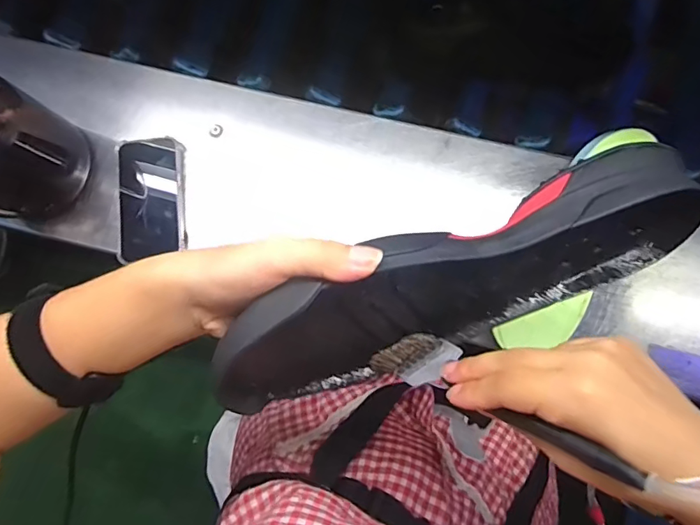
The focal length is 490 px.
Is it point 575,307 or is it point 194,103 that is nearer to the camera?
point 575,307

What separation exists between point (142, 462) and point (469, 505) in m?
0.865

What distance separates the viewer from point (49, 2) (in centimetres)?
74.0

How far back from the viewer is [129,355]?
0.944ft

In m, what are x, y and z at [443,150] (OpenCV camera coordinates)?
(0.112, -0.135, 0.576)

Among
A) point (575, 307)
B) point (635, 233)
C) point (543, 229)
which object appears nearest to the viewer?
point (543, 229)

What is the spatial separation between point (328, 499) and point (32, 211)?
1.641 feet

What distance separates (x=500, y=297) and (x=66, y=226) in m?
0.543

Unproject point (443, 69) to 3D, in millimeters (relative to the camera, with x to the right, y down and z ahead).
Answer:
(136, -279, 694)

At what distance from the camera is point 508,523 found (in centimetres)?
44.5

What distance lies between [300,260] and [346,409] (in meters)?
0.277

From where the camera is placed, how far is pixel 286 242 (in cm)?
24.4

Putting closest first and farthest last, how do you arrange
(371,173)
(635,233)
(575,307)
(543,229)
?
(543,229)
(635,233)
(575,307)
(371,173)

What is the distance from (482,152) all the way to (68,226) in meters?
0.512

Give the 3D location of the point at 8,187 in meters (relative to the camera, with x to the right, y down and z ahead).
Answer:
(-0.395, -0.088, 0.591)

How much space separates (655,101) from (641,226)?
0.468 meters

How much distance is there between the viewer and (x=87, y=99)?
0.653 metres

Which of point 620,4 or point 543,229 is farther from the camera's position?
point 620,4

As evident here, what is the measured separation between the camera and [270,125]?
0.604 meters

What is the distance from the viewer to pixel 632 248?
31.9cm

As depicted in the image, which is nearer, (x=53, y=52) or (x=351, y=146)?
(x=351, y=146)

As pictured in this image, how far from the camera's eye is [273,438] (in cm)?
47.2

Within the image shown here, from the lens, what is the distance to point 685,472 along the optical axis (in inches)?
7.74
